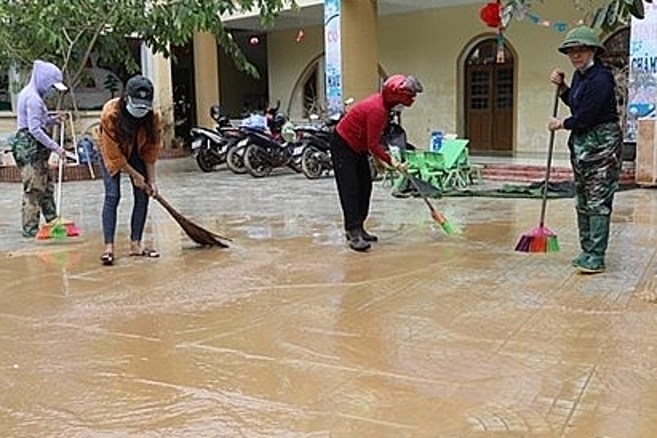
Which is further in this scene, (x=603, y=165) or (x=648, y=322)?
(x=603, y=165)

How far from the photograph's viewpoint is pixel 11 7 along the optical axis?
11.8 meters

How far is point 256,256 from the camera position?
5.65 m

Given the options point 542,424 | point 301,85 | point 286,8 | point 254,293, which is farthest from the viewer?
point 301,85

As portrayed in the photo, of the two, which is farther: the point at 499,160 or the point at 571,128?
the point at 499,160

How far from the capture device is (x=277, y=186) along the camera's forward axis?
11.0 metres

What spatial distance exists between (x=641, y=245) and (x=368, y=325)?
2.78 metres

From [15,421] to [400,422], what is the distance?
4.19 ft

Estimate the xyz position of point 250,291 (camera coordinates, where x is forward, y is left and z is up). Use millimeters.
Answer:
(4555, 430, -404)

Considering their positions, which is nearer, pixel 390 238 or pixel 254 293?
pixel 254 293

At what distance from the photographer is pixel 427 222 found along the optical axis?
7.04 meters

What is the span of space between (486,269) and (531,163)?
24.4 ft

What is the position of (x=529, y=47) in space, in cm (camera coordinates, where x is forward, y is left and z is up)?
(1460, -361, 307)

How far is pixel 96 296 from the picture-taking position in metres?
4.57

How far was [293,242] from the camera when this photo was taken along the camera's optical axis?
246 inches

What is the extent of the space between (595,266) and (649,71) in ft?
20.9

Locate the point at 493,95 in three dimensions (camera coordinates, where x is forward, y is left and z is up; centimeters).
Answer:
(1528, -309, 232)

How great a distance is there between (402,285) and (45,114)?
3.55m

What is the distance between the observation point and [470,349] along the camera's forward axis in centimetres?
332

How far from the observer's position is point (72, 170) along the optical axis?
12.9m

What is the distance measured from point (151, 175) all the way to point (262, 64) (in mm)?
15856

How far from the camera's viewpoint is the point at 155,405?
2.85 m

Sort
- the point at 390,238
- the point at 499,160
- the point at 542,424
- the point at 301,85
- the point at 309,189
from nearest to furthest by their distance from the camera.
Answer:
the point at 542,424 → the point at 390,238 → the point at 309,189 → the point at 499,160 → the point at 301,85
